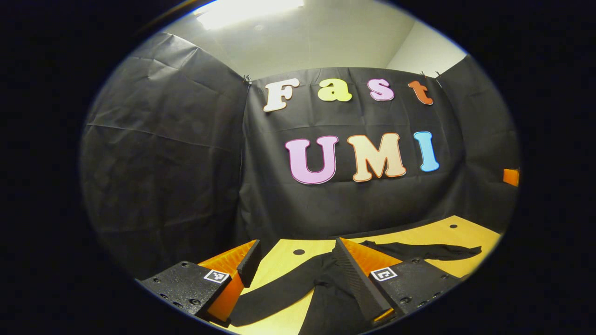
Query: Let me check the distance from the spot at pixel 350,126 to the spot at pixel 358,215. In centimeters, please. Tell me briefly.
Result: Roughly 58.2 centimetres in a straight line.
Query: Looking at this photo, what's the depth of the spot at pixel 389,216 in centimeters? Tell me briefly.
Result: 66.8 centimetres from the camera.
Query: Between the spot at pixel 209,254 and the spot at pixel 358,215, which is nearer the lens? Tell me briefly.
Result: Looks like the spot at pixel 209,254.
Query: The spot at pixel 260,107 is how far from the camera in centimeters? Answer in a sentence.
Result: The camera is 101.4 centimetres from the spot at pixel 260,107.
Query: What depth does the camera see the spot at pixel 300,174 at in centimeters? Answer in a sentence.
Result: I'd say 84.1 centimetres.
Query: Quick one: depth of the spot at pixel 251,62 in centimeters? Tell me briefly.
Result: Close to 103.3 centimetres.
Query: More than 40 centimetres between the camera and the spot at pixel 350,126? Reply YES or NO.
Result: YES
